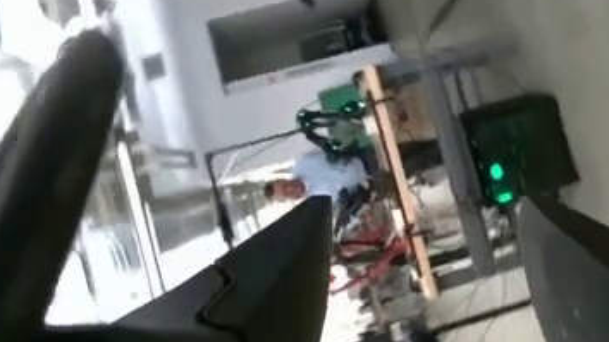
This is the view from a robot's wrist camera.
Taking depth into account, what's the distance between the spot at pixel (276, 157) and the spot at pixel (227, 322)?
Somewhere around 4.35 m.
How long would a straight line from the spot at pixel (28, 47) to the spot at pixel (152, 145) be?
1.07 m
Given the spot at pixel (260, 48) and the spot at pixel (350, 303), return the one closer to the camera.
The spot at pixel (350, 303) is closest.
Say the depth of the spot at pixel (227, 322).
It's roughly 0.06 m from the lens.
